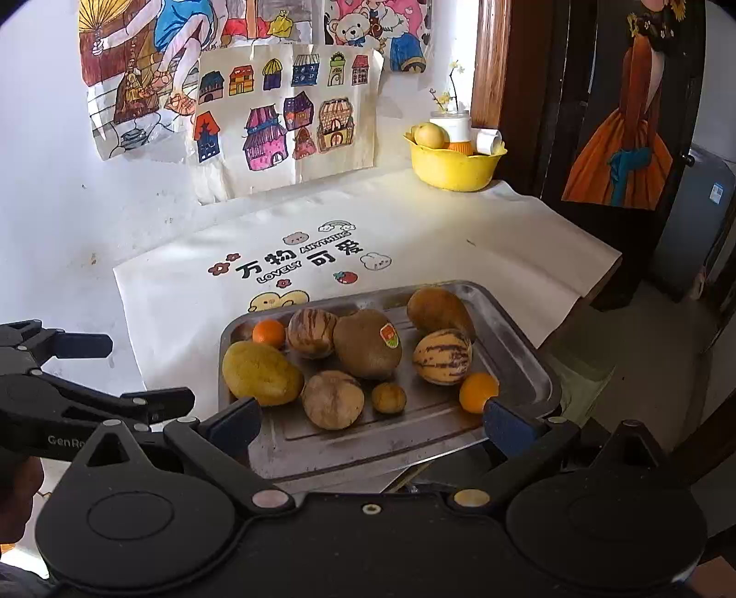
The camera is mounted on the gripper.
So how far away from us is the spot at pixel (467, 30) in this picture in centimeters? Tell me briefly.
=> Somewhere near 54.1 cm.
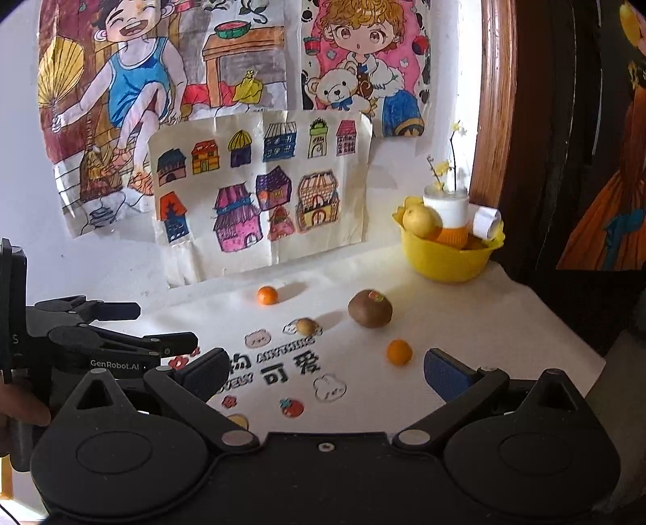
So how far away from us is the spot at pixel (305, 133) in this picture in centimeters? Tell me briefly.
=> Somewhere near 43.1 cm.
